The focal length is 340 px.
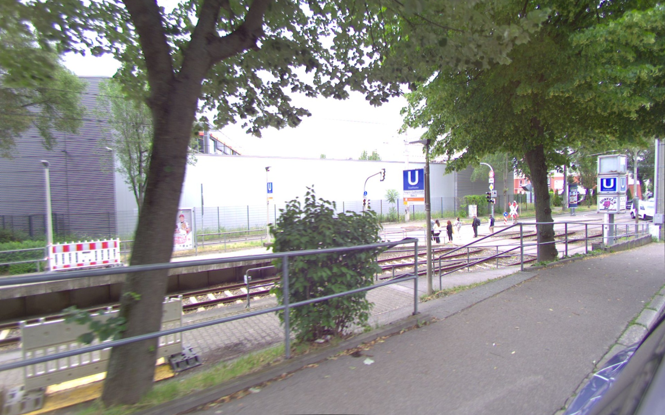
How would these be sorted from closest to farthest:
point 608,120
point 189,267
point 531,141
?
point 531,141 < point 608,120 < point 189,267

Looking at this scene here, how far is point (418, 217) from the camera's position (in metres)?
40.3

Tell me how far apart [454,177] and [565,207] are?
20.7m

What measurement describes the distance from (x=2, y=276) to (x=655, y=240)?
1111 inches

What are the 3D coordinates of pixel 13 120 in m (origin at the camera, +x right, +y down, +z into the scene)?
(-14.98, -3.81, 16.36)

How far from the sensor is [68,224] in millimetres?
26374

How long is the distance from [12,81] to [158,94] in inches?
134

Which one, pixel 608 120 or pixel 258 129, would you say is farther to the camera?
pixel 608 120

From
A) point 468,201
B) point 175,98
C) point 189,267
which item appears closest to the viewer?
point 175,98

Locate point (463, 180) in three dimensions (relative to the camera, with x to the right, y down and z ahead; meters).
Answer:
(19.41, -3.26, 49.13)

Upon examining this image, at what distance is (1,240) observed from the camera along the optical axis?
1763 centimetres

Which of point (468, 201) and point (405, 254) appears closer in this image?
point (405, 254)

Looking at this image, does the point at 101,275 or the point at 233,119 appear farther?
the point at 101,275

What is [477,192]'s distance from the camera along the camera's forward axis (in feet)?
150

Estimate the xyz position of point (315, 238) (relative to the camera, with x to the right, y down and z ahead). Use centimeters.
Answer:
(-14, 35, 360)

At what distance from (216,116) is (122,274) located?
9.06m

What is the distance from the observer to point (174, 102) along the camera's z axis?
310cm

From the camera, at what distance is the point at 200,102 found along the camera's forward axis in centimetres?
329

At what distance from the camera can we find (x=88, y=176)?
26.4m

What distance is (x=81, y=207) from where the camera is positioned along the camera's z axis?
26.4 m

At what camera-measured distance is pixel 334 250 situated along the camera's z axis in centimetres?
1786

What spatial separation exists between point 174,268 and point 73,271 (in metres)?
3.33

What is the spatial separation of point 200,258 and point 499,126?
1200 cm
